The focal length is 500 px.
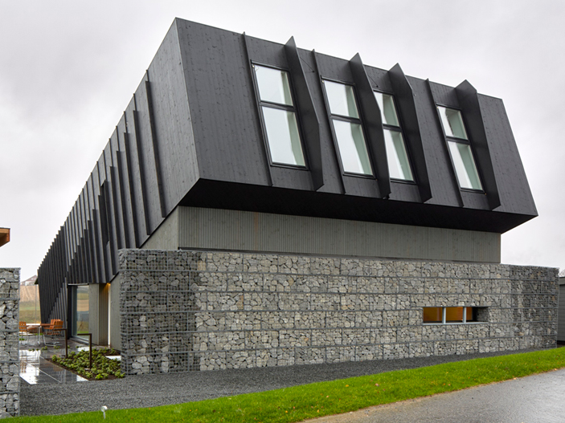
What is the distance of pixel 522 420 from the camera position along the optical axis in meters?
7.28

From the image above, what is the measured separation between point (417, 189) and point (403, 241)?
6.00 feet

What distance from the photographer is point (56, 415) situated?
760 centimetres

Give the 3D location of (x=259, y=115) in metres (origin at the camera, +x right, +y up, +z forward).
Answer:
(-0.67, 2.73, 14.20)

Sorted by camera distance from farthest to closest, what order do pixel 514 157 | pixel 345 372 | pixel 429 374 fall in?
pixel 514 157
pixel 345 372
pixel 429 374

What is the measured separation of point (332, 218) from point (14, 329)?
9808 millimetres

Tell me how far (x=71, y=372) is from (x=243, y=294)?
16.0ft

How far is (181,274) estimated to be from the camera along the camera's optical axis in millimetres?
12501

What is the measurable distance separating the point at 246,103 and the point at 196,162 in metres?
2.55

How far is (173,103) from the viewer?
14494mm

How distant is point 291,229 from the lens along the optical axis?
14.8 meters

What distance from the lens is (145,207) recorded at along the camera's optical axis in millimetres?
16495

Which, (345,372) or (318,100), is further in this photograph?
(318,100)

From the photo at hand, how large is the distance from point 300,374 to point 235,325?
83.0 inches

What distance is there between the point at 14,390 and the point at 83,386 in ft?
9.19

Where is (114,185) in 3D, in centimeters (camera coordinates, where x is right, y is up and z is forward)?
(-717, 113, 2107)

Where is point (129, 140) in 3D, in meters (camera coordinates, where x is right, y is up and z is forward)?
(-5.86, 2.72, 18.97)

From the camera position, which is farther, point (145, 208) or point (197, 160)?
point (145, 208)

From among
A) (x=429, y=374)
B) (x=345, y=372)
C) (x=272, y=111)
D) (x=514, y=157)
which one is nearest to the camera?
(x=429, y=374)

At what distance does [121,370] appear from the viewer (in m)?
11.7

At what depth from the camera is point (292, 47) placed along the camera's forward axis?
596 inches

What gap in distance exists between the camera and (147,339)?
1192 cm

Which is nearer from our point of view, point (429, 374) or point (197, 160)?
point (429, 374)
